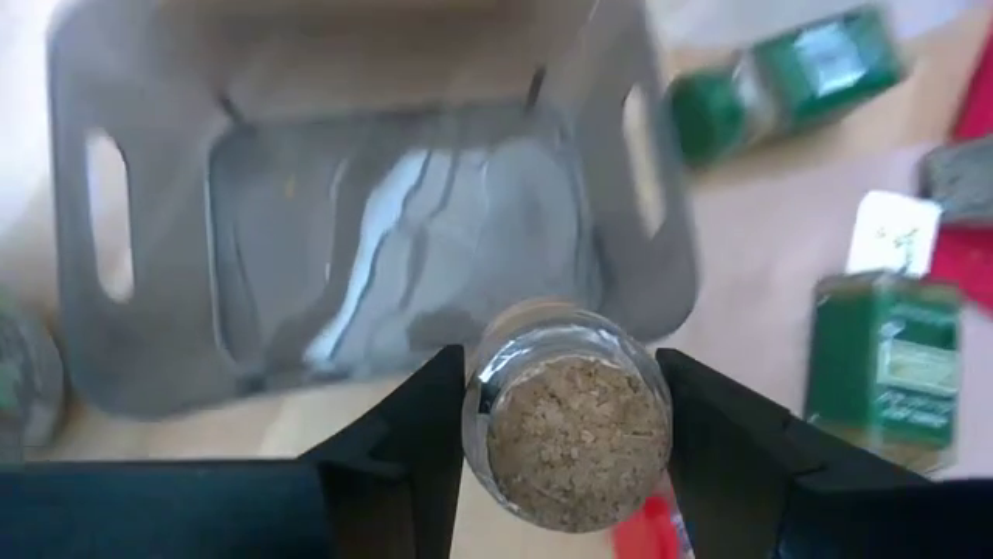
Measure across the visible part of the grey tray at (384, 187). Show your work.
Actual size ~ 20.4 cm
Edges: (58, 212), (680, 180)
Size in pixels = sqrt((680 - 58)**2 + (212 - 180)**2) = 623 px
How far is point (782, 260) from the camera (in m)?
0.256
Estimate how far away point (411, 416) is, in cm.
7.2
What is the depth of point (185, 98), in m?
0.209
